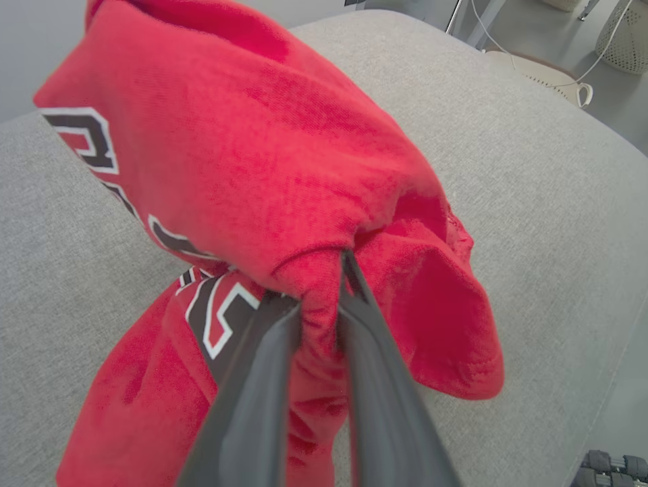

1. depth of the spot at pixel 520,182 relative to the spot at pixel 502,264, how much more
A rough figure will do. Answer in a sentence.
The spot at pixel 520,182 is 5 cm farther back.
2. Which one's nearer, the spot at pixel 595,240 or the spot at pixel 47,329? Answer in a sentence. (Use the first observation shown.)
The spot at pixel 47,329 is the nearer one.
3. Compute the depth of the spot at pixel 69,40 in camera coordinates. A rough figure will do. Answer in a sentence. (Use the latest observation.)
The camera is 41 cm from the spot at pixel 69,40.
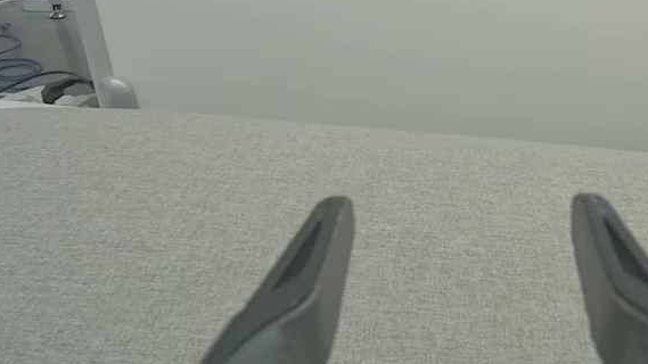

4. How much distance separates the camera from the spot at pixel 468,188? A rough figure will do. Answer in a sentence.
That's 35 cm.
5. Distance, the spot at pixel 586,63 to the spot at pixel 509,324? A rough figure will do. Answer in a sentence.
That's roughly 42 cm.
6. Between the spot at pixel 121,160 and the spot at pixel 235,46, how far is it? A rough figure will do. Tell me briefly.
32 cm or so.
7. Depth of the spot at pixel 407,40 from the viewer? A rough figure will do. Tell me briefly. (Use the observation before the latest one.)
About 45 cm.
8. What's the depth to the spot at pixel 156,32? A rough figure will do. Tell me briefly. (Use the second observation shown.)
Close to 68 cm.
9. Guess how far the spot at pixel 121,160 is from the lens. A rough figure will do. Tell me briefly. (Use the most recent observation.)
Around 39 cm.
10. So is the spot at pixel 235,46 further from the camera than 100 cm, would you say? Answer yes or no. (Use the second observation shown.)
no
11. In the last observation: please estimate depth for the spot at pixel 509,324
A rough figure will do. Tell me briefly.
Roughly 25 cm.
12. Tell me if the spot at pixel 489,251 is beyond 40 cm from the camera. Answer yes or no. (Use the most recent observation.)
no
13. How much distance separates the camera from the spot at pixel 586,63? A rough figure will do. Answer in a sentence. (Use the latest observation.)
It's 57 cm away.
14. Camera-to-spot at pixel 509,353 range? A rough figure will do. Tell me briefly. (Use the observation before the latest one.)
22 cm.
